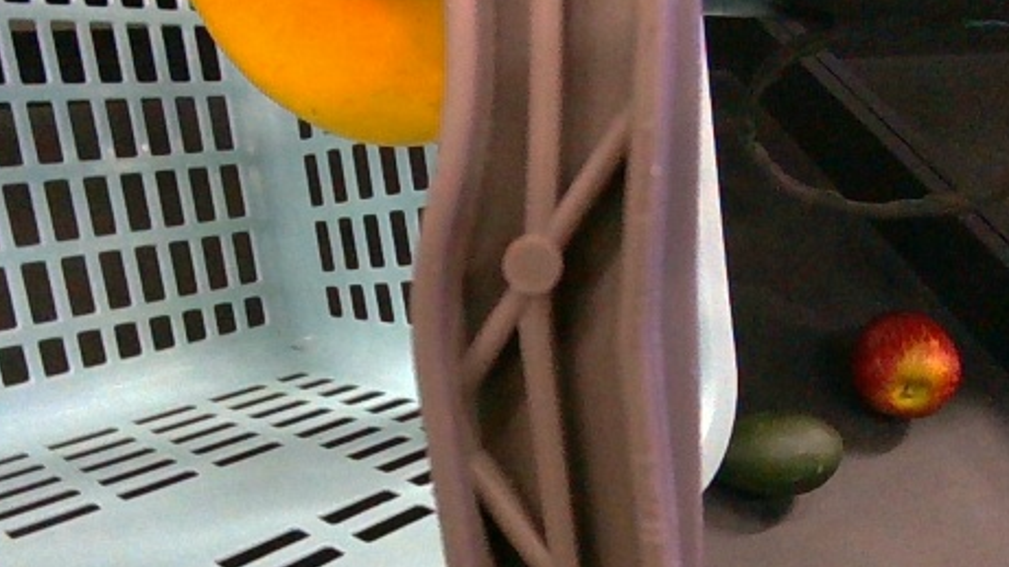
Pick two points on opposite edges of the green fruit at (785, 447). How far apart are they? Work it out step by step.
Actual span ≈ 6.3 cm
Opposite edges: (769, 498), (796, 415)
Span in pixels = √((796 - 769)² + (498 - 415)²) = 87 px
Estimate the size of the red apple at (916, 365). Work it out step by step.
Actual span ≈ 8.2 cm
Opposite edges: (852, 365), (961, 365)
Span in pixels = 961 - 852 = 109 px
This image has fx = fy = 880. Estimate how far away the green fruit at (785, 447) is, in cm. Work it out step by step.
Distance from the camera = focal length × actual span / span in pixels = 880 × 6.3 / 87 = 63.7 cm
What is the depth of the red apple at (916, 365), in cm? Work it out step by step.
Distance from the camera = focal length × actual span / span in pixels = 880 × 8.2 / 109 = 66.2 cm
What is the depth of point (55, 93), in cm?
31.6
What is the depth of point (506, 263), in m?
0.069
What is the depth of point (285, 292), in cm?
37.7
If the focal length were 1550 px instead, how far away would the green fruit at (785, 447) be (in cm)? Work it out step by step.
Distance from the camera = focal length × actual span / span in pixels = 1550 × 6.3 / 87 = 112.2 cm
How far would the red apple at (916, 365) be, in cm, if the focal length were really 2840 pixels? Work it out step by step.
Distance from the camera = focal length × actual span / span in pixels = 2840 × 8.2 / 109 = 213.7 cm
